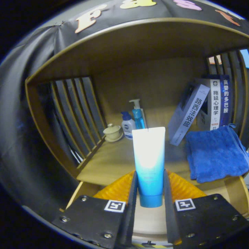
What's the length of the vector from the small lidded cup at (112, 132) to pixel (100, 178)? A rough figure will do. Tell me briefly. Straight line: 23 cm.
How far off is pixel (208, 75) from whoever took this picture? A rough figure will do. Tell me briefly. Somewhere near 25 cm.
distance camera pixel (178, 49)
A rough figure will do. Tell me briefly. It's 24 cm away.
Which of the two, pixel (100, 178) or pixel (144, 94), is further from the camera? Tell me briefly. pixel (144, 94)
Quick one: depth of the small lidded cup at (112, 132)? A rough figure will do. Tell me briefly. I'd say 48 cm.
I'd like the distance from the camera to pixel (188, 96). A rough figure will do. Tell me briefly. Around 33 cm.
